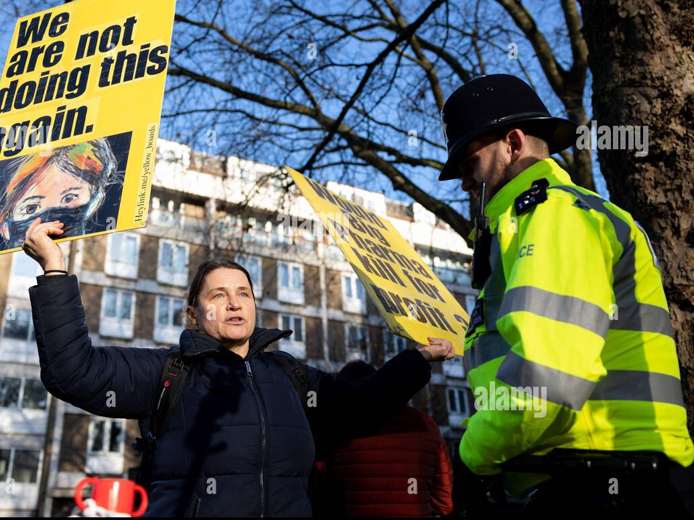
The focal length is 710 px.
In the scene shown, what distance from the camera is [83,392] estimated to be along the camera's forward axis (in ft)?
8.39

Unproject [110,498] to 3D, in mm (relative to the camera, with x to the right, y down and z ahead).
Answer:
(-606, 615, 1812)

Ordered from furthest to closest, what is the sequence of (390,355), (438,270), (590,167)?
(438,270) → (390,355) → (590,167)

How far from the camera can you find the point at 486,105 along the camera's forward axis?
2333mm

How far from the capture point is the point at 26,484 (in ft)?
83.5

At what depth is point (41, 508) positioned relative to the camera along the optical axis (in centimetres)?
1377

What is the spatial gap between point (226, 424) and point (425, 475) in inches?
56.5

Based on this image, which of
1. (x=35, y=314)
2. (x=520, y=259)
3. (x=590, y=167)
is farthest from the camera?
(x=590, y=167)

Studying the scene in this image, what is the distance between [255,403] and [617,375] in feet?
4.57

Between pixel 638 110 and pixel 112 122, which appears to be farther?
pixel 638 110

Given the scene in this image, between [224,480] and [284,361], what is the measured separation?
66 centimetres

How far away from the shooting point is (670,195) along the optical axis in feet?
10.7

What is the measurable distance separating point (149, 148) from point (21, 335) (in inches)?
1092

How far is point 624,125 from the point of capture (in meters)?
3.48

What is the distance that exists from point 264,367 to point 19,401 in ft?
87.8

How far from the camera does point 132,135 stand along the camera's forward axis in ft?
8.30

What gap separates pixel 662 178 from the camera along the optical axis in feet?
10.9

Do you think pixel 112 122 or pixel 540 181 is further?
pixel 112 122

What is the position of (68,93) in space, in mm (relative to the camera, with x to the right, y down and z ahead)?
(-1109, -665, 2797)

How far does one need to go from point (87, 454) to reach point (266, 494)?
25.6 meters

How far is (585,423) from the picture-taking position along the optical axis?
5.97 ft

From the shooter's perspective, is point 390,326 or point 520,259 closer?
point 520,259

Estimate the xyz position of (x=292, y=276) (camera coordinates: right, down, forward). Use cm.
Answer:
(-258, 79, 3364)
